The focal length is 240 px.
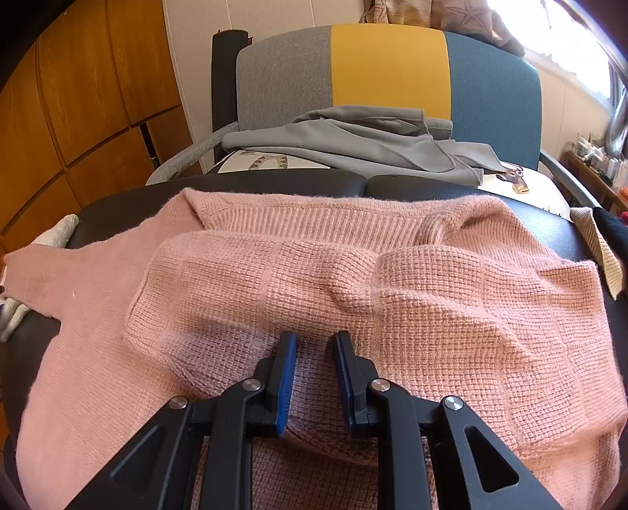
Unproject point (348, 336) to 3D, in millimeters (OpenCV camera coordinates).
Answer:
(16, 26, 104)

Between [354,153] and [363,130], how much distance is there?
0.106 metres

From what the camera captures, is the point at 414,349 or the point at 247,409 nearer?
the point at 247,409

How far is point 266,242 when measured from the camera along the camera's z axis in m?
0.146

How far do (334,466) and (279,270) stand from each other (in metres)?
0.103

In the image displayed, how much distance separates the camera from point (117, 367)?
119mm

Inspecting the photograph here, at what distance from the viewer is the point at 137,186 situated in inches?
32.82

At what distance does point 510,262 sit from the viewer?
138 millimetres

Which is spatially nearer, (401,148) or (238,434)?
(238,434)

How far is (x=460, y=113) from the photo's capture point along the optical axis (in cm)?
51.5

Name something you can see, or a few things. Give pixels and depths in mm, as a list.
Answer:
- pink knit sweater [393, 294]: 111 mm
- grey garment [353, 137]: 529 mm
- dark padded table [275, 184]: 292 mm

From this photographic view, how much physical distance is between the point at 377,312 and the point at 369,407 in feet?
0.161

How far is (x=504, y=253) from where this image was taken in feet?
0.478

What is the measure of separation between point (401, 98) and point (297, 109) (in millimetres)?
343

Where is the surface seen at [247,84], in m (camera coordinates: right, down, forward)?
(-0.241, -0.698, 0.661)

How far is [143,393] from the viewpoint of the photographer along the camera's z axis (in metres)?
0.108

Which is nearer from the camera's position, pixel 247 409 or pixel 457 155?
pixel 247 409

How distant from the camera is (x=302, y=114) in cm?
66.3
